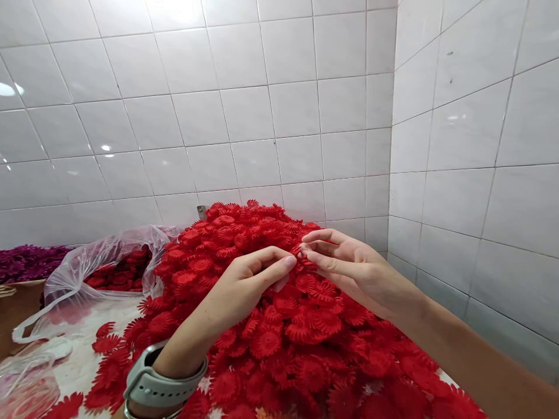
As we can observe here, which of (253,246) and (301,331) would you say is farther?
(253,246)

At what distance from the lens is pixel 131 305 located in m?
0.42

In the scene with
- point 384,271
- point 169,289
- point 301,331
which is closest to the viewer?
point 384,271

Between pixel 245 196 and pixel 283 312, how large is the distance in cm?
47.0

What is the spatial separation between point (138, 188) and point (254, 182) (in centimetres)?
41.2

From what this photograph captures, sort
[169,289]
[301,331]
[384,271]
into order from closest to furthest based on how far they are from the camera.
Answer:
[384,271]
[301,331]
[169,289]

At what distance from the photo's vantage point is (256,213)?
1.685 feet

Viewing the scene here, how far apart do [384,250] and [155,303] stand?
819 millimetres

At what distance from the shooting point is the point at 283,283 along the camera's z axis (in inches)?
7.12

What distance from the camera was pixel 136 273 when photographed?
0.50m

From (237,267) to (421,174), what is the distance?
62.9 cm

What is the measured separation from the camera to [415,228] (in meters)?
0.63

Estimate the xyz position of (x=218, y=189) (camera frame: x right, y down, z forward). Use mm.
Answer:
(-217, -91, 637)

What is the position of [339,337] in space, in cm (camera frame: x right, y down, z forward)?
(9.2, 26.6, 29.5)

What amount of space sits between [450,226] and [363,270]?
51.2cm

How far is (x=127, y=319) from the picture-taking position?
0.38 m

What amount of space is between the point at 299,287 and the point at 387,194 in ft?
1.89

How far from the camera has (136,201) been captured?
0.63m

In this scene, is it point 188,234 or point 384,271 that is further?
point 188,234

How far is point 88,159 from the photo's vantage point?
56.3 cm

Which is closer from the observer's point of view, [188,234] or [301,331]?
[301,331]

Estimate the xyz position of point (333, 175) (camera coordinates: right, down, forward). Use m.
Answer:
(0.184, -0.156, 0.658)

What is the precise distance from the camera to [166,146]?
0.57 meters
